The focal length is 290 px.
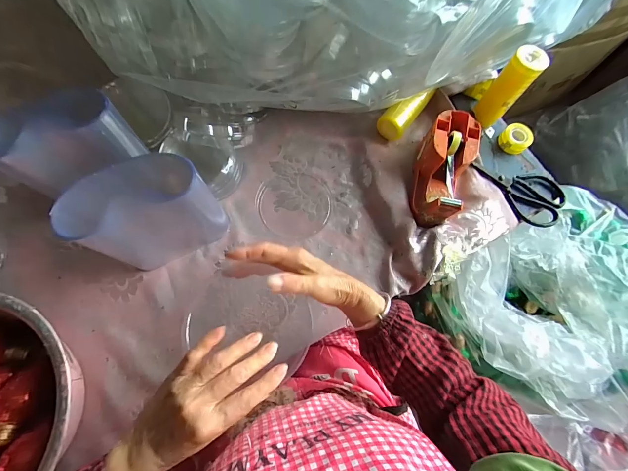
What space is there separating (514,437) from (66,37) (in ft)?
3.185

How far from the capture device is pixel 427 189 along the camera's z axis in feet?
1.540

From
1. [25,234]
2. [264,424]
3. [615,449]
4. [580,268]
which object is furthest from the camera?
[615,449]

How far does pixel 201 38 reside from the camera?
40.4cm

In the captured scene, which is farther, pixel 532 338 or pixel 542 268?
pixel 542 268

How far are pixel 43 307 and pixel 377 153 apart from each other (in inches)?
22.44

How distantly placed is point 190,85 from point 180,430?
421 mm

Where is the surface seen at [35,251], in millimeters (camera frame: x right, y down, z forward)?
(-436, 25, 466)

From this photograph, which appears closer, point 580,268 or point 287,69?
point 287,69

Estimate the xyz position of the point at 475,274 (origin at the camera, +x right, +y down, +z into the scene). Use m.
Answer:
(0.330, 0.079, 0.587)

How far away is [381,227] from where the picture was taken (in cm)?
48.3

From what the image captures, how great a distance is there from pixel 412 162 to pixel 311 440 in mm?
452

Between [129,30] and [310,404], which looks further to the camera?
[129,30]

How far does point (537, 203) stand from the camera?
50.2cm

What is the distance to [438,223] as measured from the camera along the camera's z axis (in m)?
0.466

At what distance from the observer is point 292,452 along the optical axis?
0.746ft

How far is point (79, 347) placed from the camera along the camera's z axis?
415 millimetres

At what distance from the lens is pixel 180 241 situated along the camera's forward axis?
0.444 m

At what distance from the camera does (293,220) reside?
0.490 metres

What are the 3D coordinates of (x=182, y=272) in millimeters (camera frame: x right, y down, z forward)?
(-203, 58, 457)

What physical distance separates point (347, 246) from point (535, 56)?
413 millimetres

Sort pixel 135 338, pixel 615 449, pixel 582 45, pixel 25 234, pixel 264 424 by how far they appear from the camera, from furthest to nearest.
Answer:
1. pixel 582 45
2. pixel 615 449
3. pixel 25 234
4. pixel 135 338
5. pixel 264 424

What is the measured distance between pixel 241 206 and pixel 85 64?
482 mm
